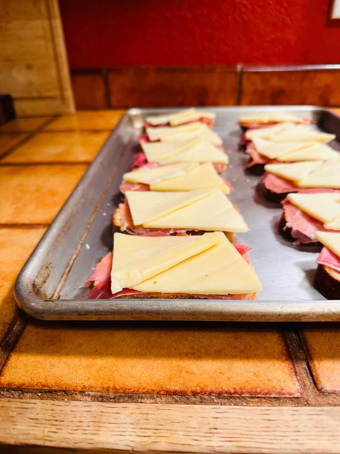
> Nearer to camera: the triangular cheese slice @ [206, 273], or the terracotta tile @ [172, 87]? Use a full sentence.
Of the two, the triangular cheese slice @ [206, 273] and the terracotta tile @ [172, 87], the one nearest the camera is the triangular cheese slice.
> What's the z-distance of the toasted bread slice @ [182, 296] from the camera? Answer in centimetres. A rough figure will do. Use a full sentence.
By my estimate, the toasted bread slice @ [182, 296] is 33 cm from the camera.
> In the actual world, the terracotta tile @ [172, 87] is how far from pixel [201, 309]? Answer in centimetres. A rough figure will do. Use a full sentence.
The segment joining the terracotta tile @ [172, 87] and pixel [201, 309] has a length of 56 cm.
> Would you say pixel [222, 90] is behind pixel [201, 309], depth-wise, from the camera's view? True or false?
True
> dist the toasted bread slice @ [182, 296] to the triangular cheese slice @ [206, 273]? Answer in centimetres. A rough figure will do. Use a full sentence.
The distance separating the toasted bread slice @ [182, 296] and the triangular cheese slice @ [206, 273] is roughly 2 cm.
